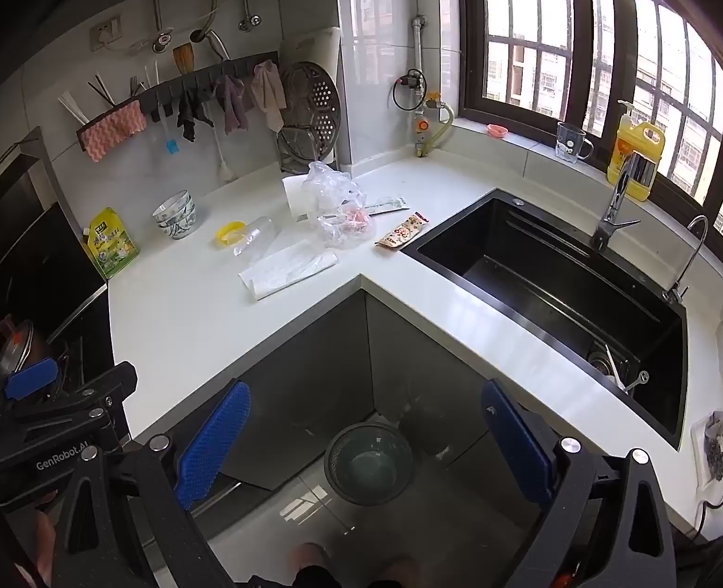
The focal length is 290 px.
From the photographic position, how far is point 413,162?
87.6 cm

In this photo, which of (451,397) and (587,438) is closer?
(587,438)

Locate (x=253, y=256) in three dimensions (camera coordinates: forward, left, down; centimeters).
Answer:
(56.9, 22.5, -8.0)

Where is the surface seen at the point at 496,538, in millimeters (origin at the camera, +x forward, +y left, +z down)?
(675, -495, 884)

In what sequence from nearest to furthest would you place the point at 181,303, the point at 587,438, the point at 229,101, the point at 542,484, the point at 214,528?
1. the point at 542,484
2. the point at 587,438
3. the point at 181,303
4. the point at 229,101
5. the point at 214,528

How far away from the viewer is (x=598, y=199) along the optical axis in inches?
21.30

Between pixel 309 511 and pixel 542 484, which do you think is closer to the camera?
pixel 542 484

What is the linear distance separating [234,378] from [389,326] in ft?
1.007

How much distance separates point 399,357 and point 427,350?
0.128 metres

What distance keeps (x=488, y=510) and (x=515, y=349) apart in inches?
33.11

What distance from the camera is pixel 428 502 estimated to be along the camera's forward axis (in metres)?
0.822

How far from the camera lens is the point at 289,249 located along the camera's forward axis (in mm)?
573

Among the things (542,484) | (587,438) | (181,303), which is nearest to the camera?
(542,484)

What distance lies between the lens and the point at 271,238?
0.608 m

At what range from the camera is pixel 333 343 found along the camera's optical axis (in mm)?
581

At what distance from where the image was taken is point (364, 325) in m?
0.634

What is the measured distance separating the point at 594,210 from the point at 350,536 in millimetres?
1290

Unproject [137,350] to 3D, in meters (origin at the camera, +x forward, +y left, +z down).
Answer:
(0.413, 0.422, 0.100)

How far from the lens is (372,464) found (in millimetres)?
934

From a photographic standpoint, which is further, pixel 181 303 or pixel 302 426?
pixel 302 426

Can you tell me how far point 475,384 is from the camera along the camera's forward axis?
0.440 meters

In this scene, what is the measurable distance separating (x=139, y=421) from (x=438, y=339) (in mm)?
499

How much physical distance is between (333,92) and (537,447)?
29.68 inches
